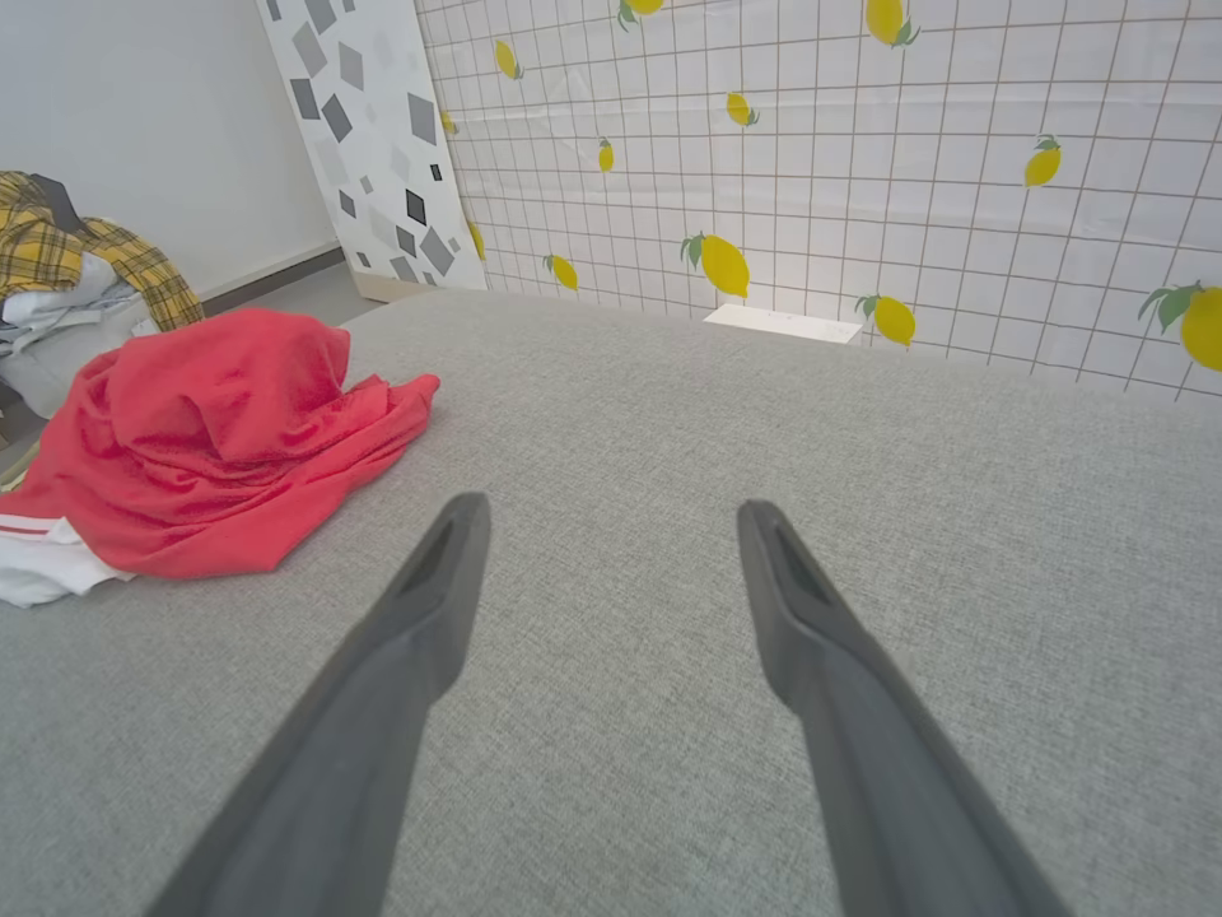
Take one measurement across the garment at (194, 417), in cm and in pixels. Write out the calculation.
Real size ≈ 11.8 cm
Opposite edges: (181, 328), (219, 575)
Size in the image = √((219 − 181)² + (575 − 328)²) = 250 px
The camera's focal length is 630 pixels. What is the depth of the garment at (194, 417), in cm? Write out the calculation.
Distance = focal length × real size ÷ size in the image = 630 × 11.8 ÷ 250 = 29.7 cm
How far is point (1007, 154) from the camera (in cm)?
67.3
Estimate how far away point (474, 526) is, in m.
0.098
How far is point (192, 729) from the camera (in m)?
0.220
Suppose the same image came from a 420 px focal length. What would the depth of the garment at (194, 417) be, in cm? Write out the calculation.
Distance = focal length × real size ÷ size in the image = 420 × 11.8 ÷ 250 = 19.8 cm
